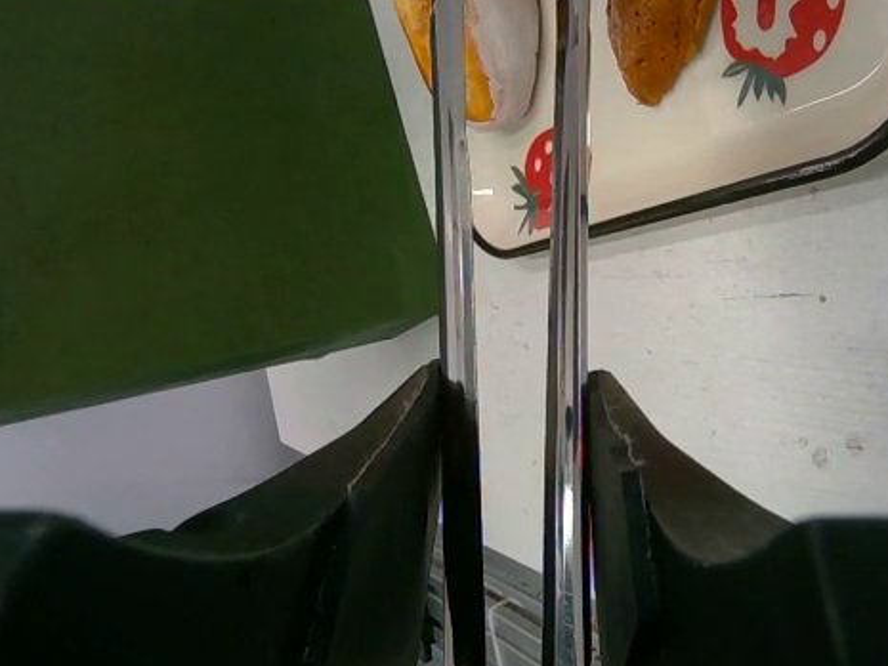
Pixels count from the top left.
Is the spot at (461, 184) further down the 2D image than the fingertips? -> No.
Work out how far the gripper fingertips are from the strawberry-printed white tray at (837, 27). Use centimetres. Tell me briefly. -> Around 14.6 cm, I'd say.
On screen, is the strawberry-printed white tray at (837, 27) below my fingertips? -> No.
